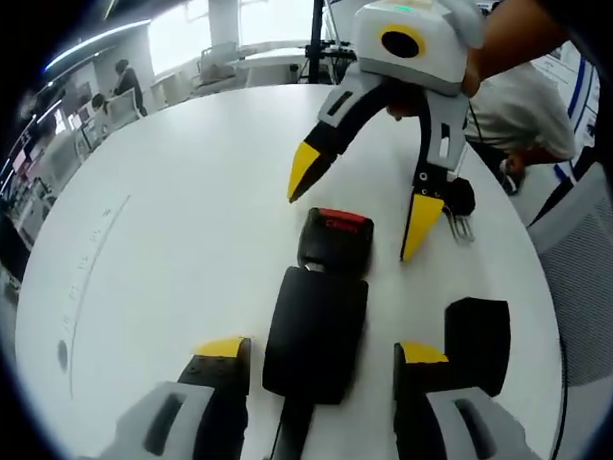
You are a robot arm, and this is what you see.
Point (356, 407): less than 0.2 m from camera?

yes

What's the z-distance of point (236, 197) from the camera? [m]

0.206 m

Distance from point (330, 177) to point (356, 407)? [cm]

20.9 cm

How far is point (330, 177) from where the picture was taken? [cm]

22.1 cm

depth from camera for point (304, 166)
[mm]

154 mm

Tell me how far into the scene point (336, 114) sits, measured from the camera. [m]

0.141 m

